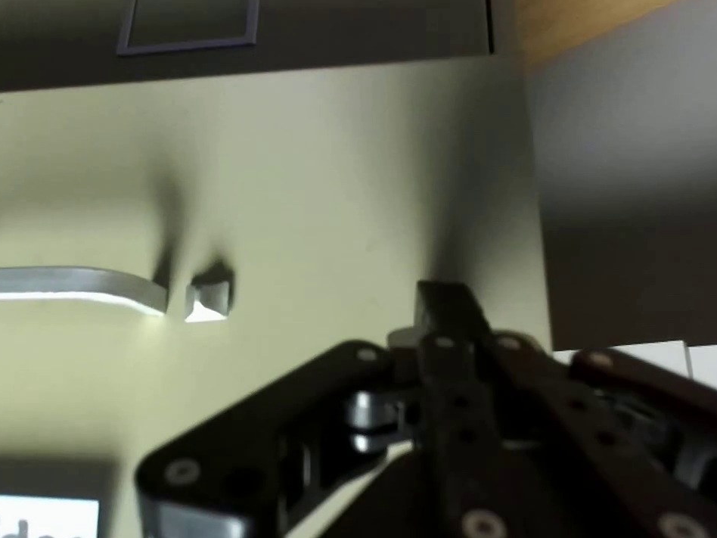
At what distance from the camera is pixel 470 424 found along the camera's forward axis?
9.2cm

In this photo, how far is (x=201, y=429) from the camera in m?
0.10

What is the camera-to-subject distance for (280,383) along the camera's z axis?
0.11 metres

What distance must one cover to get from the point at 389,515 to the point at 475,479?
1.4cm

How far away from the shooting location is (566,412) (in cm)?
9.7

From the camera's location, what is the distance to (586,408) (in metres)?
0.10

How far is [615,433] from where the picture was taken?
92 millimetres

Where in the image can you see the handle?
(19, 284)

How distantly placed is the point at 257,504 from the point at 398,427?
0.05m

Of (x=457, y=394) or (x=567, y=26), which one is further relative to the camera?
(x=567, y=26)

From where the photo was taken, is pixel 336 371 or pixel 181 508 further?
pixel 336 371

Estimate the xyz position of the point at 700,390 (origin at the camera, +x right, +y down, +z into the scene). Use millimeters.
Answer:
(68, 24, 113)

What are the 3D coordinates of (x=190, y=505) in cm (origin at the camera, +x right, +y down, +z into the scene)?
(-2.4, 3.4, 7.9)

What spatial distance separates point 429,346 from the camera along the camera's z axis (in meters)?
0.13

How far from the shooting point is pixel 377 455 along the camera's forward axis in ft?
0.41

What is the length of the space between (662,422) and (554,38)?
2.828ft

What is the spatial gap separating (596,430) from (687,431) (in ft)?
0.09
